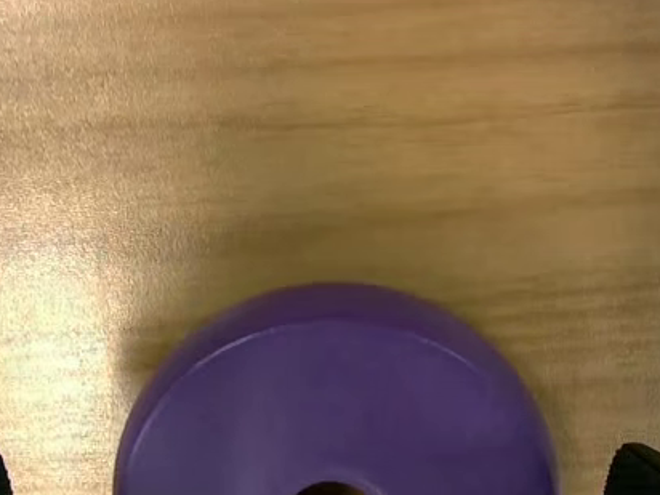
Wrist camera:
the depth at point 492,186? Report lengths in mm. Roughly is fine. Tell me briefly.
Approximately 114 mm.
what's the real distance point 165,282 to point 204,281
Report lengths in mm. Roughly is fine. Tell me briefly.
That's roughly 7 mm.
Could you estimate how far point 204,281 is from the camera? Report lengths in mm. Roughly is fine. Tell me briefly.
The depth is 118 mm.
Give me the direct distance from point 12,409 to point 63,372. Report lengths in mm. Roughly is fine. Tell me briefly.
Looks like 14 mm.
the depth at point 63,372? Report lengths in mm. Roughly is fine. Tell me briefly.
Close to 121 mm.
